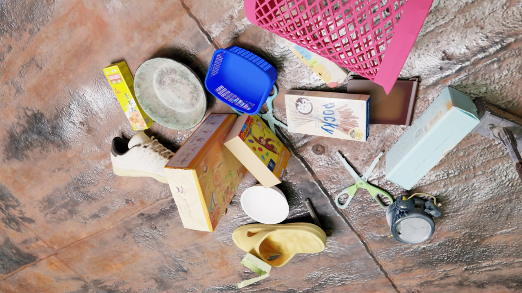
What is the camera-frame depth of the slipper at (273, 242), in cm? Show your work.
Edge pixels: (233, 241), (326, 239)
Actual span across the line of sight ≈ 21.9 cm
Apparent span = √((326 − 233)² + (241 − 239)²) = 93 px
Focal length ≈ 370 px
Distance = focal length × actual span ÷ apparent span = 370 × 21.9 ÷ 93 = 87.1 cm
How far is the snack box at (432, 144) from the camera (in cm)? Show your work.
Edge pixels: (387, 179), (469, 98)
Actual span across the line of sight ≈ 19.5 cm
Apparent span = √((469 − 387)² + (179 − 98)²) = 115 px
Distance = focal length × actual span ÷ apparent span = 370 × 19.5 ÷ 115 = 62.7 cm
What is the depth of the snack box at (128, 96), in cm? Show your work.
Edge pixels: (112, 63), (144, 129)
Actual span across the line of sight ≈ 15.6 cm
Apparent span = √((144 − 112)² + (129 − 63)²) = 73 px
Distance = focal length × actual span ÷ apparent span = 370 × 15.6 ÷ 73 = 79.1 cm
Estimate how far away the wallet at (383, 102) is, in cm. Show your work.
Edge pixels: (346, 90), (417, 90)
Actual span across the line of sight ≈ 12.4 cm
Apparent span = 417 − 346 = 71 px
Distance = focal length × actual span ÷ apparent span = 370 × 12.4 ÷ 71 = 64.6 cm
